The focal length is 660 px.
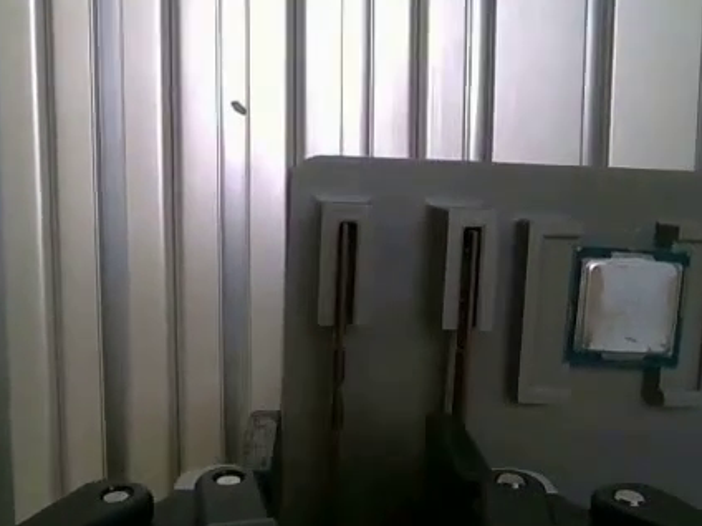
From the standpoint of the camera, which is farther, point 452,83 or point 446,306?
point 452,83

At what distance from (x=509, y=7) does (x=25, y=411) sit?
207mm

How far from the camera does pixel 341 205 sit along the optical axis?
0.186 m

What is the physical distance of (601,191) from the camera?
0.699ft

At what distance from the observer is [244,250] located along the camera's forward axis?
0.214 metres

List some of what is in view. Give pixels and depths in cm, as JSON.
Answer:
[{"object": "small square silver chip", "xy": [629, 303], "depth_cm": 20.7}, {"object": "grey holder", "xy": [406, 202], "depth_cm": 20.7}]

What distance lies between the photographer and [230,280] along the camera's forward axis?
0.214m

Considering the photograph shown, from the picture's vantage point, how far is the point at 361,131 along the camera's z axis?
0.212m

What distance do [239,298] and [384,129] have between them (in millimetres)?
73

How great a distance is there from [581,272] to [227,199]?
11.4cm

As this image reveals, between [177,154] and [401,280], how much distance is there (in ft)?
0.270

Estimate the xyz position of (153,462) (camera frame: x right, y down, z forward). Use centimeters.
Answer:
(-6.7, 6.7, 21.7)

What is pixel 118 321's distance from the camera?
0.695 feet

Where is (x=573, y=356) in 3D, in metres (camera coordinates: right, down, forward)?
(0.070, 0.029, 0.211)

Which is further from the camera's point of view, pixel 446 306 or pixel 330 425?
pixel 330 425

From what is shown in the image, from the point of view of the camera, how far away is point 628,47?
218mm

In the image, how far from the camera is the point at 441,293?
19.9 centimetres
